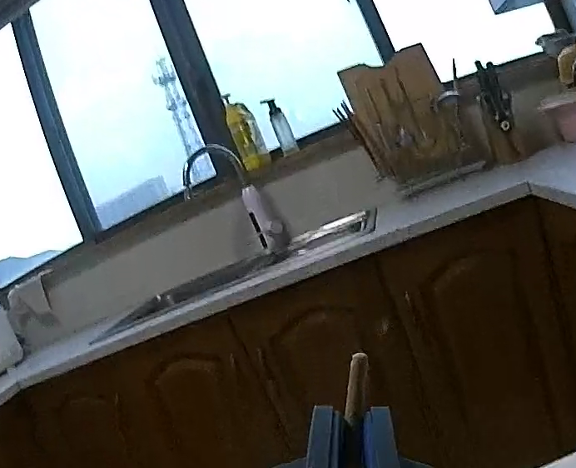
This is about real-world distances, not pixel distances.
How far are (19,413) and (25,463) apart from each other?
5.25 inches

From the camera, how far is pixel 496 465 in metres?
0.960

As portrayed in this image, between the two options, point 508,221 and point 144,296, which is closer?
point 508,221

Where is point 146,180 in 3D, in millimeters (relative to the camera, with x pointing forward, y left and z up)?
(1695, 484, 187)

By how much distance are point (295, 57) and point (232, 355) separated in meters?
0.953

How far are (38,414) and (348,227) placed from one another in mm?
937

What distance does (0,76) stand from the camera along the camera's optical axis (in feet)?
5.814

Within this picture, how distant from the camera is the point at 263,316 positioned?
1.022m

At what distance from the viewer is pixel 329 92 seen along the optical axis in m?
1.529

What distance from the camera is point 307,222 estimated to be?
4.921 feet

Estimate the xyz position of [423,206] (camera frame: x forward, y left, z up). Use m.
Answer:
(1.096, -0.295, 0.062)

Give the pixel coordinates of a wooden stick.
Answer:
(355, 384)

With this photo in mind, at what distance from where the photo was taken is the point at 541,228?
897 mm

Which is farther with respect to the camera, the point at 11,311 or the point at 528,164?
the point at 11,311

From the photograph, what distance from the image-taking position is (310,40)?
1522mm

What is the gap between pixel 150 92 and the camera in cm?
165.4

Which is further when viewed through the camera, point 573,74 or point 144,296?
point 144,296

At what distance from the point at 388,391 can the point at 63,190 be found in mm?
1388
